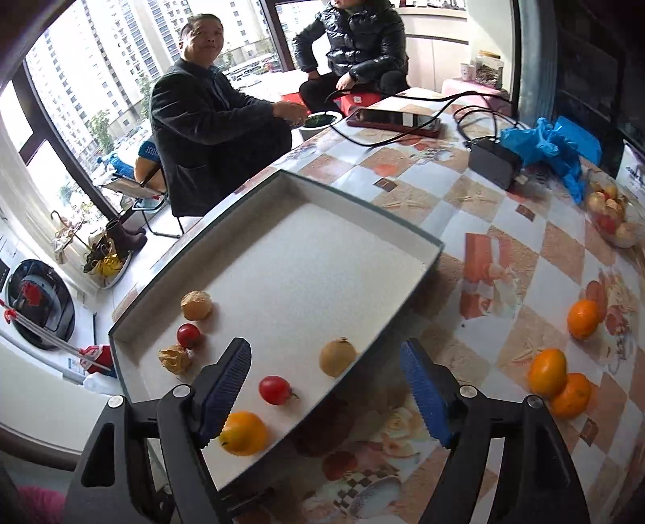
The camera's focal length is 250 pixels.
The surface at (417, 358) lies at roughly 3.7 inches from the camera.
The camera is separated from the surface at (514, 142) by 8.8 inches.
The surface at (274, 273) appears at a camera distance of 9.2 inches.
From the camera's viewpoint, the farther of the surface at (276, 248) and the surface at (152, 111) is the surface at (152, 111).
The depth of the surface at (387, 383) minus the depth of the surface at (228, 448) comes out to 1.8 inches.
